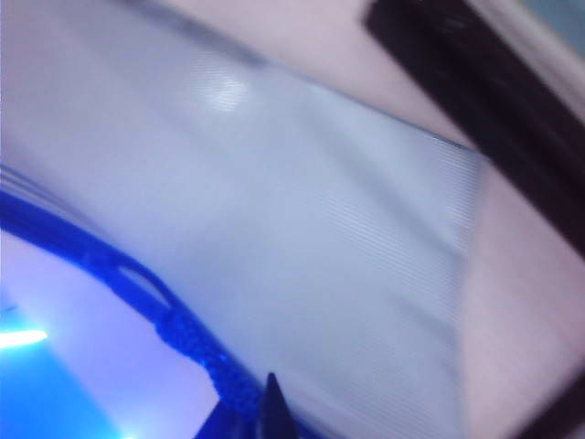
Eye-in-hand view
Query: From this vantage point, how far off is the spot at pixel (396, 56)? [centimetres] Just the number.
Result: 30.1
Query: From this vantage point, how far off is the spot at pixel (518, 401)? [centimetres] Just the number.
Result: 28.1
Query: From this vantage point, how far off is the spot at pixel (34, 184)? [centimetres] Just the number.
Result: 30.8
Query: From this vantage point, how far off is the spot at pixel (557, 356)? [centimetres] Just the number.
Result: 28.3
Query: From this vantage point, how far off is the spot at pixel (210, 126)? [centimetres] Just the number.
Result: 30.9
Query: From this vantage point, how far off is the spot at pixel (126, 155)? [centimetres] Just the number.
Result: 30.9
